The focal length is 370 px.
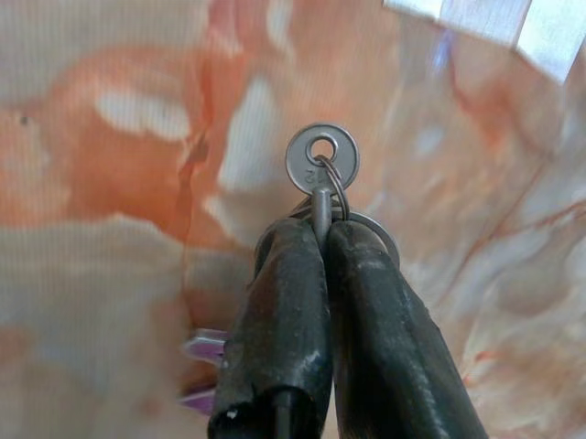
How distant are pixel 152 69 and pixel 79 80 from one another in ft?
0.06

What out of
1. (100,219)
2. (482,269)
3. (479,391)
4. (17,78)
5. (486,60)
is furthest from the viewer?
(479,391)

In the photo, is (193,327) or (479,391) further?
(479,391)

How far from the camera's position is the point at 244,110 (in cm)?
11.2

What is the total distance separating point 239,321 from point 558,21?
0.520 feet

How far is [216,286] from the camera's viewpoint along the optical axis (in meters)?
0.14

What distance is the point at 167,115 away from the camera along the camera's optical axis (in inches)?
4.16

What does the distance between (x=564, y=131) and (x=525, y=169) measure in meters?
0.02

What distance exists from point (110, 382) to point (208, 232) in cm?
6.9

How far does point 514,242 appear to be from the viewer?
0.19m

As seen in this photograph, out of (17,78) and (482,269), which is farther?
(482,269)

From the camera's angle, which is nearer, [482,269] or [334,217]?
[334,217]

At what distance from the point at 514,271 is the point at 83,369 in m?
0.21

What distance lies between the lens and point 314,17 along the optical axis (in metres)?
0.11

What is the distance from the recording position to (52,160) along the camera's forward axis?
9.9 centimetres

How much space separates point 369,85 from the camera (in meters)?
0.12

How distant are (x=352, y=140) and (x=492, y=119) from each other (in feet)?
0.23

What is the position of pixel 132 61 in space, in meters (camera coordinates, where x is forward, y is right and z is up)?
(0.097, -0.042, 0.041)

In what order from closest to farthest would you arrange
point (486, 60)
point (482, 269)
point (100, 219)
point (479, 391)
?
point (100, 219)
point (486, 60)
point (482, 269)
point (479, 391)

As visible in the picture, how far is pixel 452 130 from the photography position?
5.56 inches

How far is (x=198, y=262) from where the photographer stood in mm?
129

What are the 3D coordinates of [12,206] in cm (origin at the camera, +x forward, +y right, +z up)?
(10.0, -7.6, 0.3)

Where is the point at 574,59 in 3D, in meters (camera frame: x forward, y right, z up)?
(0.147, 0.113, 0.062)
